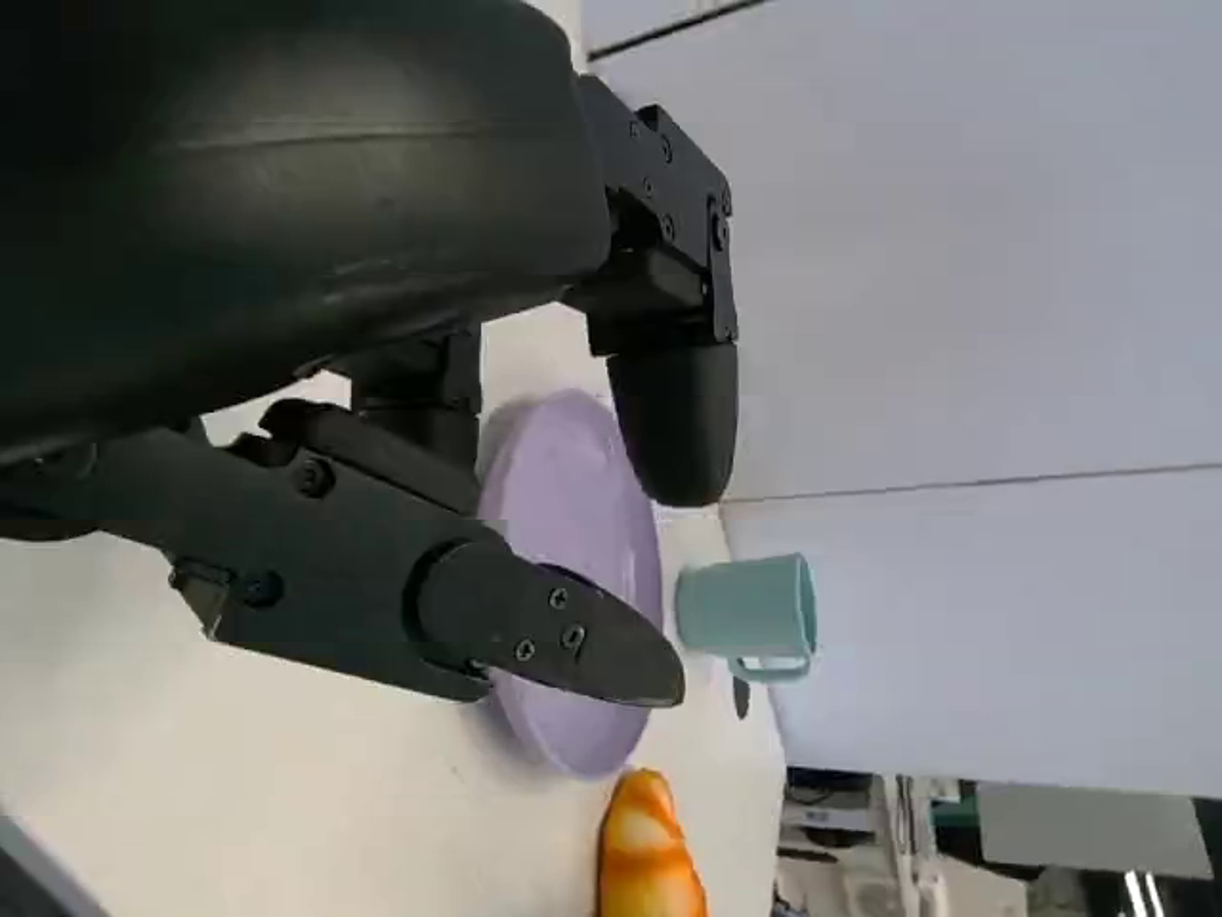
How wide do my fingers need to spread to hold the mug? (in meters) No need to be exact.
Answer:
My estimate is 0.12 m.
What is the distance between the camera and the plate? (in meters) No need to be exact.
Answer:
That's 0.45 m.
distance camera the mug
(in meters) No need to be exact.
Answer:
Close to 0.58 m.
